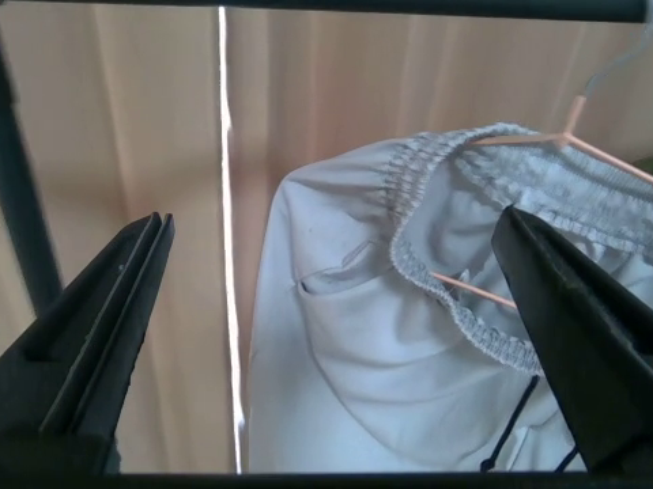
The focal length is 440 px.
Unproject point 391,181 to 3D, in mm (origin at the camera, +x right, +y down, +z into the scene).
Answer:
(46, -47, 328)

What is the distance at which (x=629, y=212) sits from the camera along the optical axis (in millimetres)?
284

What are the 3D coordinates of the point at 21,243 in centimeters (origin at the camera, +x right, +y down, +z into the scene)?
(-16.0, 0.0, 21.8)

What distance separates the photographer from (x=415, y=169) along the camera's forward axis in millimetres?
303

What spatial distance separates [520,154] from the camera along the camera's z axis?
0.292 metres

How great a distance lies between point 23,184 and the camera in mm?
205

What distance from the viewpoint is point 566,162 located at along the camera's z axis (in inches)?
11.27

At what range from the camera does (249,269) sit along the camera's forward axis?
0.538 meters

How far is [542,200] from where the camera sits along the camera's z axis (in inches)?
11.72

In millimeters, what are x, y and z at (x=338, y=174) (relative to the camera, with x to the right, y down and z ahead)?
(8, -57, 362)

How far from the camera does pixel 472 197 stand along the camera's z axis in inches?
12.54

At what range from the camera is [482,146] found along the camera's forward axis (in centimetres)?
29.3
